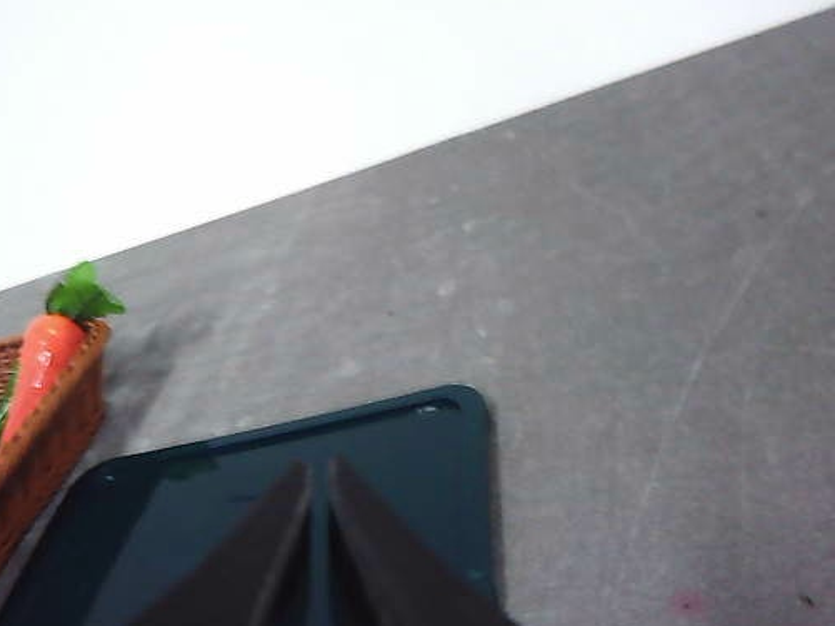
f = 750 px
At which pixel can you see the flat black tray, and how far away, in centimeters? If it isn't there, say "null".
(199, 523), 41 cm
